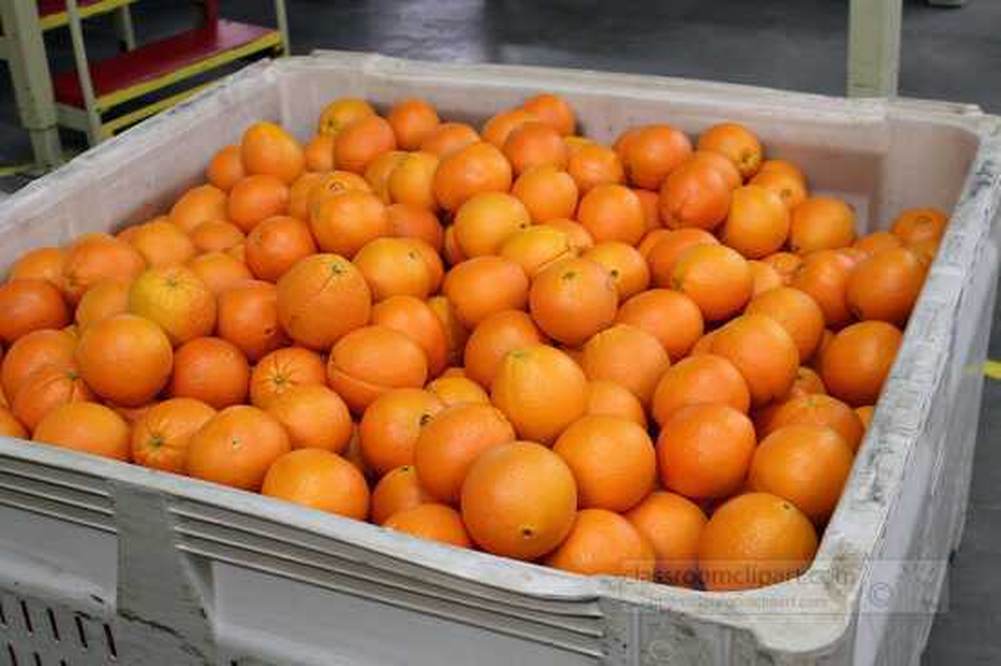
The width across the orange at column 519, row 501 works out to 3.1in.
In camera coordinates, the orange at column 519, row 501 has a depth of 48.0in.
